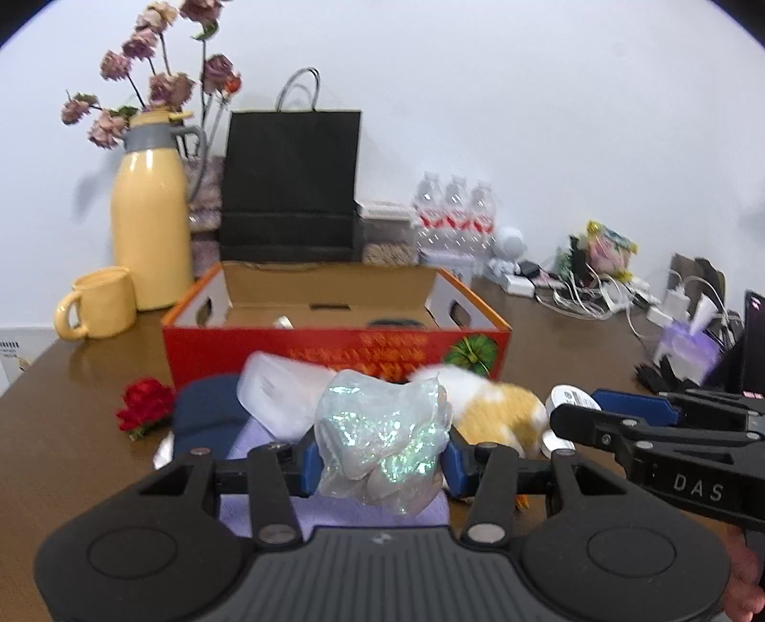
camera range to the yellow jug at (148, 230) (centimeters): 42.3
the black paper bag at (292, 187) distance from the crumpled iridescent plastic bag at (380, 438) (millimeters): 587
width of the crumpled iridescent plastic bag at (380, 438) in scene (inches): 1.8
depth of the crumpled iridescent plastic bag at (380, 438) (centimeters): 12.3
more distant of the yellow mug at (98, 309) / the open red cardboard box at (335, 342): yellow mug
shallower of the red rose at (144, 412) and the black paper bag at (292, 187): red rose
